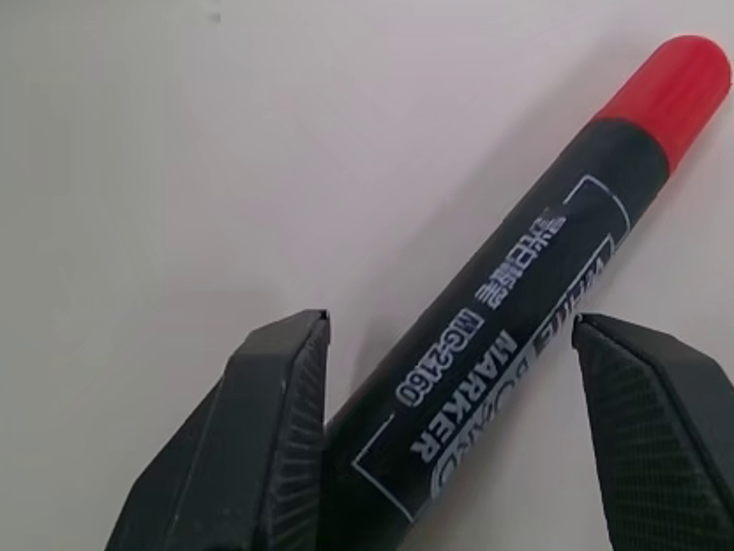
Question: Give me the direct distance from the spot at pixel [353, 281] to the red marker seen at [533, 324].
Answer: 3.1 centimetres.

Question: If I'm looking through this camera, how far away is the spot at pixel [685, 264]?
Options: 7.4 centimetres | 20.1 centimetres | 12.2 centimetres | 33.2 centimetres
Answer: 12.2 centimetres

Question: I'm wondering how far the spot at pixel [510, 428] is from the spot at pixel [696, 189].
Options: 6.1 centimetres | 3.8 centimetres | 2.4 centimetres | 1.5 centimetres
Answer: 6.1 centimetres

Question: Is the spot at pixel [498, 435] further back in the scene than the spot at pixel [696, 189]?
Options: No | Yes
Answer: No

Question: Verify: the red marker seen at [533, 324] has smaller depth from the camera than the spot at pixel [306, 550].
Options: No | Yes
Answer: No

